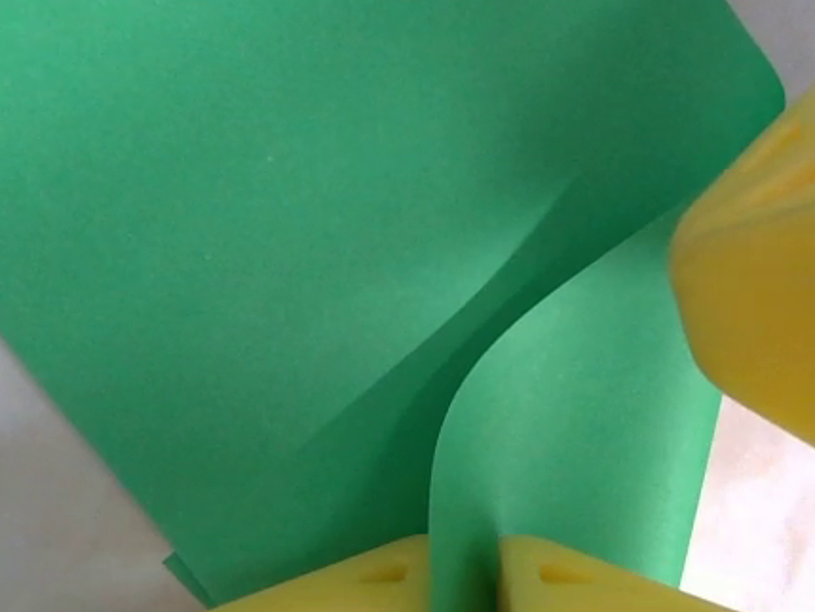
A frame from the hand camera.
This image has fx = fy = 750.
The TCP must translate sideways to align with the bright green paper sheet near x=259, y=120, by 0.9 inches left.
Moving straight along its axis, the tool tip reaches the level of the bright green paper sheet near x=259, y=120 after 0.4 inches.
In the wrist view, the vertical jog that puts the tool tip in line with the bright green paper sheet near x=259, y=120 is 2.1 inches up.
